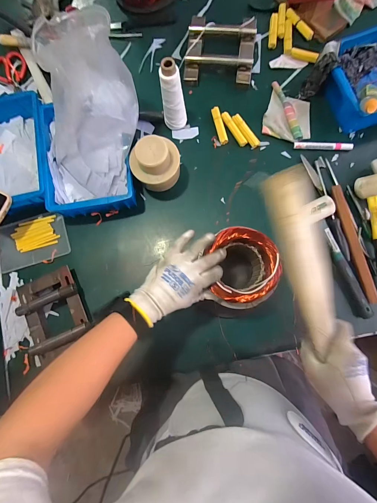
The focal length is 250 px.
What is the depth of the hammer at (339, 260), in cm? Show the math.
Edge pixels: (318, 198), (361, 318)
Actual size across the view: about 28.2 cm
Size in pixels = sqrt((361 - 318)^2 + (318 - 198)^2) = 127 px
Depth = focal length * actual size / size in pixels = 250 * 28.2 / 127 = 55.5 cm
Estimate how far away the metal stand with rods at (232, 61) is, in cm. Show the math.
Edge pixels: (184, 58), (254, 58)
Actual size across the view: about 18.7 cm
Size in pixels = 254 - 184 = 70 px
Depth = focal length * actual size / size in pixels = 250 * 18.7 / 70 = 66.8 cm
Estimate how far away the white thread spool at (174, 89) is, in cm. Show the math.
Edge pixels: (168, 57), (176, 130)
Actual size across the view: about 17.0 cm
Size in pixels = sqrt((176 - 168)^2 + (130 - 57)^2) = 73 px
Depth = focal length * actual size / size in pixels = 250 * 17.0 / 73 = 58.2 cm
